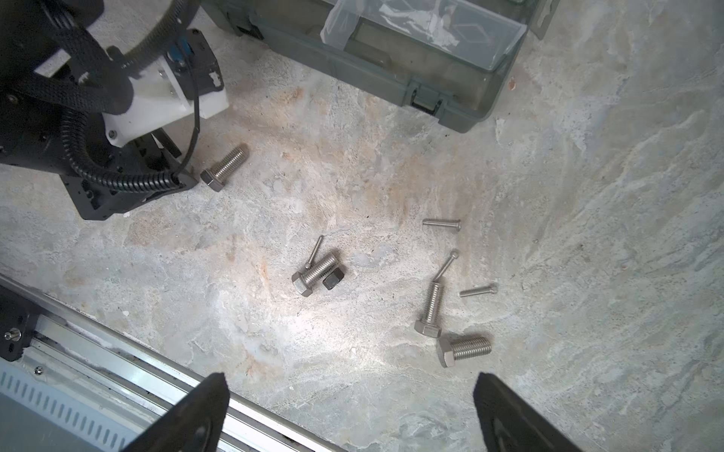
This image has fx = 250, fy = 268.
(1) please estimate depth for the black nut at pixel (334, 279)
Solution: 25.7 cm.
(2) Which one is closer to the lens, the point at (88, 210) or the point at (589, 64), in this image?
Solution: The point at (88, 210).
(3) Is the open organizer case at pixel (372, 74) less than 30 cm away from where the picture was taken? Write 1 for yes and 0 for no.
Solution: 1
